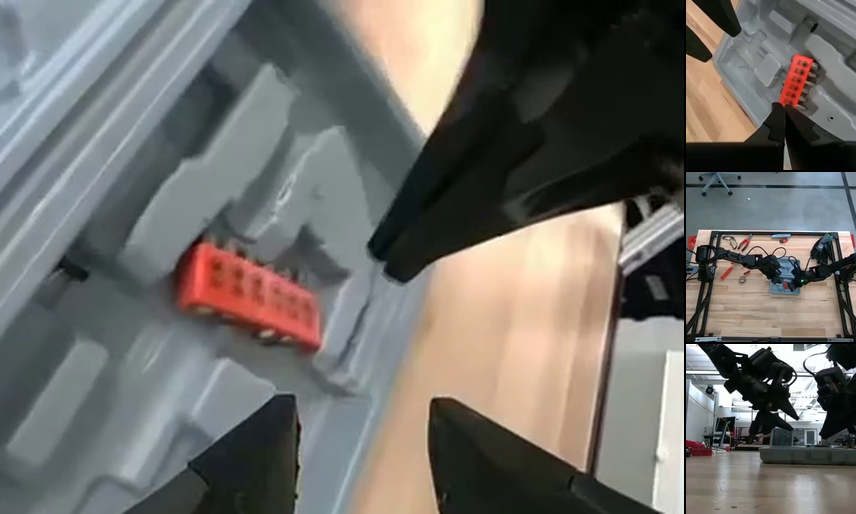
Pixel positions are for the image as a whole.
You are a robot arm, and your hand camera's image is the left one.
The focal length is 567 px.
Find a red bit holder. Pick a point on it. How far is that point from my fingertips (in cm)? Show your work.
Where the fingertips would meet: pixel (360, 418), depth ≈ 11.0 cm
Red bit holder: pixel (252, 299), depth ≈ 16.7 cm
Forward = object depth − fingertip depth = 16.7 − 11.0 = 5.7 cm
Right of the fingertips ≈ -2.7 cm
Down from the fingertips ≈ -2.5 cm
Straight-line distance = √(forward² + right² + down²) = √(5.7² + (-2.7)² + (-2.5)²) = 6.8 cm
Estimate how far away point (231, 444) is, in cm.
8.2
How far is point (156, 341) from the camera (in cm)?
15.5
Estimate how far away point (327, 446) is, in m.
0.20
